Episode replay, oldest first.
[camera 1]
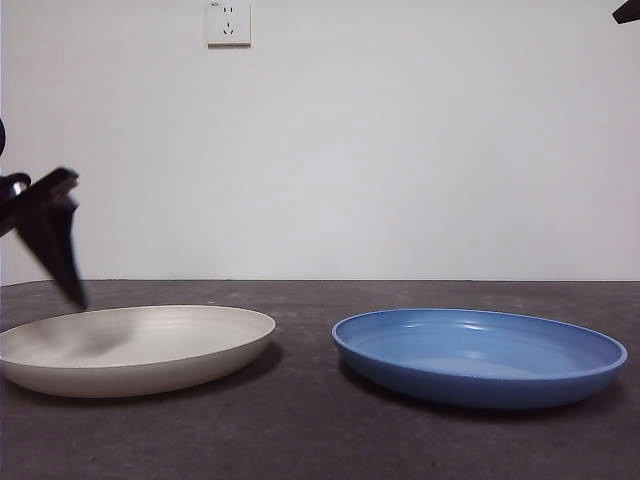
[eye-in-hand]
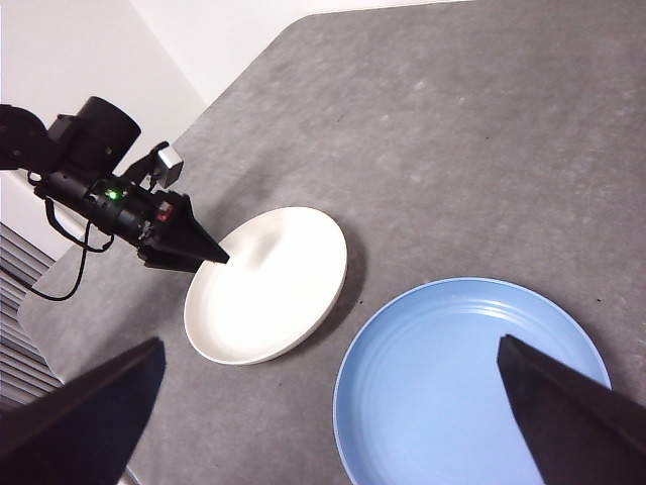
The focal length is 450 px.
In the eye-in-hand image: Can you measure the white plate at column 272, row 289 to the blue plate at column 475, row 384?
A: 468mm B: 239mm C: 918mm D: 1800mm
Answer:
B
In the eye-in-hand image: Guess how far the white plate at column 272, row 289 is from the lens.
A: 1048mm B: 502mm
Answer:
B
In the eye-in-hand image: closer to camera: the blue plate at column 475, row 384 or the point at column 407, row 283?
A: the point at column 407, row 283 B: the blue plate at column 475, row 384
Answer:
B
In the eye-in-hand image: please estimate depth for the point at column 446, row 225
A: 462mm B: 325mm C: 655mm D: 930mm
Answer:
A
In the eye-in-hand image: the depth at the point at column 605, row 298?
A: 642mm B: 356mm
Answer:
B
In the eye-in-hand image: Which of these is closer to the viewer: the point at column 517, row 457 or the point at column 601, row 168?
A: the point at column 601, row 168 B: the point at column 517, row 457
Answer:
B
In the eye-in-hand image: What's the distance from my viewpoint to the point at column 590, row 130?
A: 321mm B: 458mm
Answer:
B
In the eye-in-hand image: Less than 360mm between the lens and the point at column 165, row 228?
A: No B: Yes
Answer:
A
